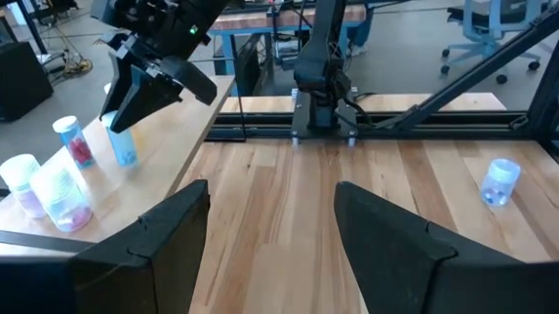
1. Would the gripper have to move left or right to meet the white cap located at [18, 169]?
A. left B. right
A. left
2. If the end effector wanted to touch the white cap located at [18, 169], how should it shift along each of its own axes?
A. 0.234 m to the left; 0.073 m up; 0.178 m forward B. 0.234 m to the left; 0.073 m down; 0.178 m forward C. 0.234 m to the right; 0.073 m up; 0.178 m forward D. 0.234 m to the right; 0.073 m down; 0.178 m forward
B. 0.234 m to the left; 0.073 m down; 0.178 m forward
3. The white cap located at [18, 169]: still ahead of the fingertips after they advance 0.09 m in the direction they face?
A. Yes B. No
A. Yes
